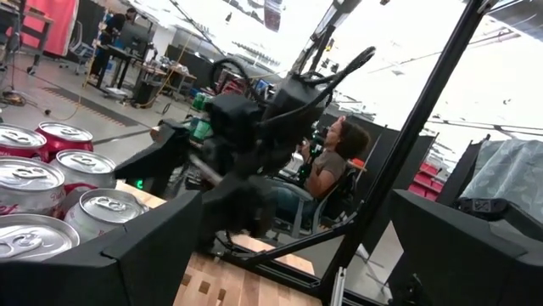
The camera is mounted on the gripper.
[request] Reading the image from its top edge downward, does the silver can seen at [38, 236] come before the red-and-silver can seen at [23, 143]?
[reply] no
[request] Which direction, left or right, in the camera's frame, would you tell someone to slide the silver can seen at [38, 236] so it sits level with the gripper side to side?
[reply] right
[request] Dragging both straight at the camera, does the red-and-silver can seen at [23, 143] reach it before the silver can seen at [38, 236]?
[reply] no
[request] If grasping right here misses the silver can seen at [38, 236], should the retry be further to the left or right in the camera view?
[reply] left
